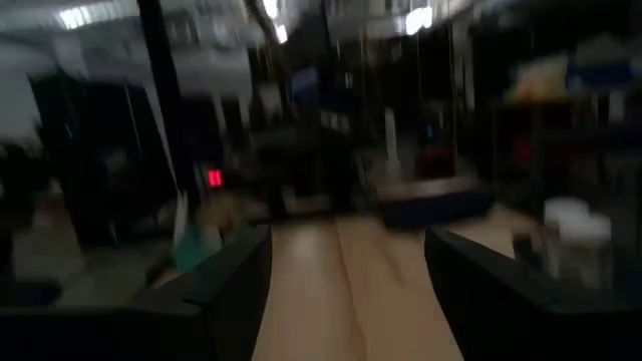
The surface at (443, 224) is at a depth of 0.68 metres.
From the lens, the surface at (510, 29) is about 3.12 metres away.
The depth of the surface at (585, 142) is 2.83 metres.
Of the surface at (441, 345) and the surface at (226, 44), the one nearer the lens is the surface at (441, 345).
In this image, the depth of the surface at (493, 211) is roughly 0.73 metres.
